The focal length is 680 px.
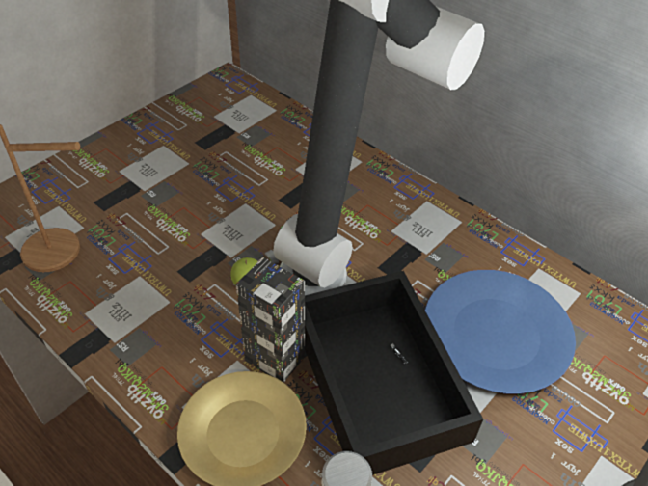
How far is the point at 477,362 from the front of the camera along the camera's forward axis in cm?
114.7

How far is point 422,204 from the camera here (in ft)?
4.616

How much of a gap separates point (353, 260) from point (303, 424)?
0.366 metres

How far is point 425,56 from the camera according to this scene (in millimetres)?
920

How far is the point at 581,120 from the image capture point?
3.895 feet

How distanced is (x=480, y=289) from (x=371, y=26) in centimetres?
55.2

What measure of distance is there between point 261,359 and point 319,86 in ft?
1.452

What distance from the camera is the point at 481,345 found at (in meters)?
1.170

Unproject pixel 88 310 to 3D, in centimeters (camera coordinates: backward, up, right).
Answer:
(-120.8, -11.9, -42.0)

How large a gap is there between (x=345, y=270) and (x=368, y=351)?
16.3cm

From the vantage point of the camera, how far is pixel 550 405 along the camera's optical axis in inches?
43.26

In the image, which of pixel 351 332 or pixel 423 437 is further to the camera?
pixel 351 332

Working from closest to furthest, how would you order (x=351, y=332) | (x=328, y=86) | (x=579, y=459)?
(x=328, y=86)
(x=579, y=459)
(x=351, y=332)

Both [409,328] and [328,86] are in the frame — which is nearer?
[328,86]

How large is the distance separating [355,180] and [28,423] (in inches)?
48.79

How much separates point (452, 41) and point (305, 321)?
1.615ft

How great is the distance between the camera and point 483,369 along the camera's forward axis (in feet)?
3.718

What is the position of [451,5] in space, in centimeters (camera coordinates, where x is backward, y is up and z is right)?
(-124.5, 43.8, 23.5)

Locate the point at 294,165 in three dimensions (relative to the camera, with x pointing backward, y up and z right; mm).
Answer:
(-1482, 170, -64)

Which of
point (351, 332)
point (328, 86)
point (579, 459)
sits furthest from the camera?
point (351, 332)

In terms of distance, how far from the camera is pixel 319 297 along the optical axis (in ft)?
3.751

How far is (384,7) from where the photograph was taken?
88.2 cm

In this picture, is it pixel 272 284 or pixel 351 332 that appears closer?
pixel 272 284
